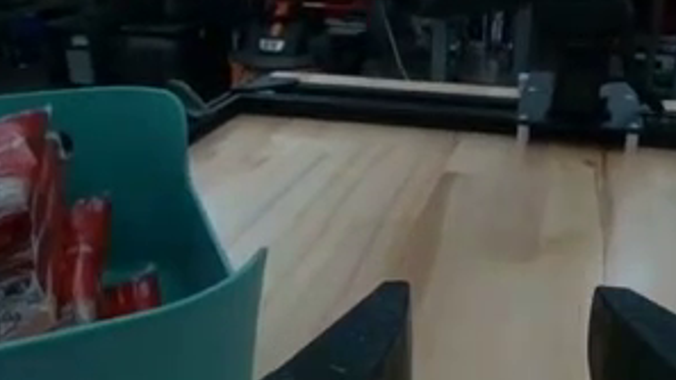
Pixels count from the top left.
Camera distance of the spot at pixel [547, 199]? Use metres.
0.587
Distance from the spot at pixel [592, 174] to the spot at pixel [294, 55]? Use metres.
2.409
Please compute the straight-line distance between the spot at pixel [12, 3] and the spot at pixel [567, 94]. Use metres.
3.650
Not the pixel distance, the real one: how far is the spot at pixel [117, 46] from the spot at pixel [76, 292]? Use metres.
2.910
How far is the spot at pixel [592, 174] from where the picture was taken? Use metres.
0.637
